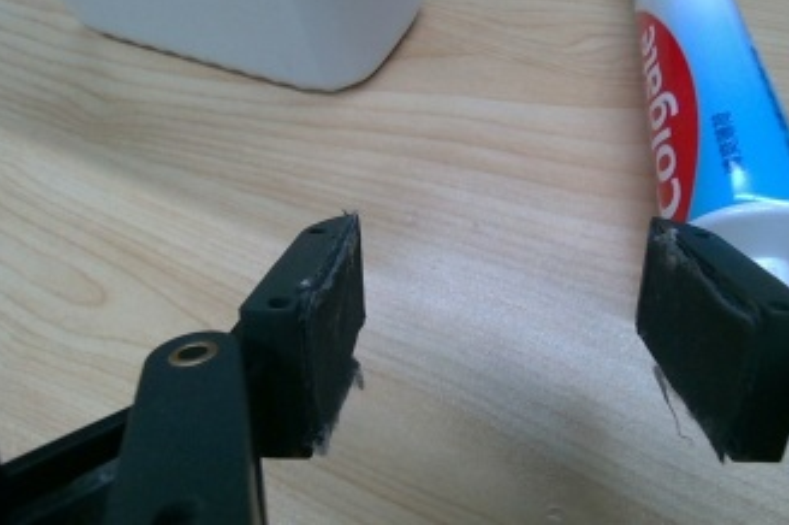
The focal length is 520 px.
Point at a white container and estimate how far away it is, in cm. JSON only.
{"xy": [287, 13], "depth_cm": 15.9}
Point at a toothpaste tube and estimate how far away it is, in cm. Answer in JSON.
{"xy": [737, 184], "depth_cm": 11.6}
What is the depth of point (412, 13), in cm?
20.0
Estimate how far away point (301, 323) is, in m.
0.069
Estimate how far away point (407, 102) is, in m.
0.187
